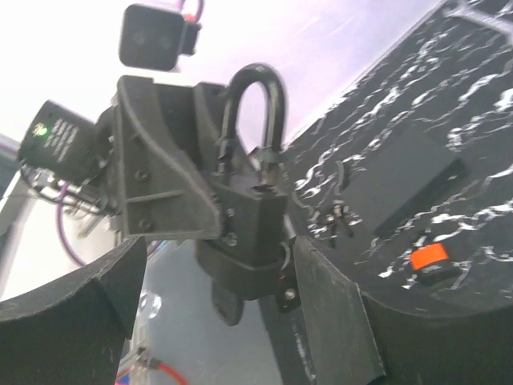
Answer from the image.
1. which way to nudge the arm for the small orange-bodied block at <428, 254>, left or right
right
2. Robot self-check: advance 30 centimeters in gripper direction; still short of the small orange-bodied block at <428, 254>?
no
